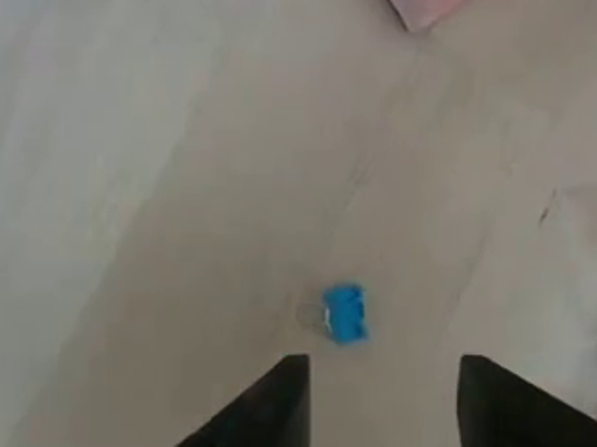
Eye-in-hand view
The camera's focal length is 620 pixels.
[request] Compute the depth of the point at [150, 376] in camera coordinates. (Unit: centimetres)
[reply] Around 16 centimetres.
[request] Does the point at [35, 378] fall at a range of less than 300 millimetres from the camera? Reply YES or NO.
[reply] YES.
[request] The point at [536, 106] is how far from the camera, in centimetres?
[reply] Around 20 centimetres.
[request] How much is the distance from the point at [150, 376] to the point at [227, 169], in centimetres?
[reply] Around 6 centimetres.
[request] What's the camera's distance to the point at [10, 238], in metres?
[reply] Around 0.16 metres.
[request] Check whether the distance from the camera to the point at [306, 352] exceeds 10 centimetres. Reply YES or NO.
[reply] YES.
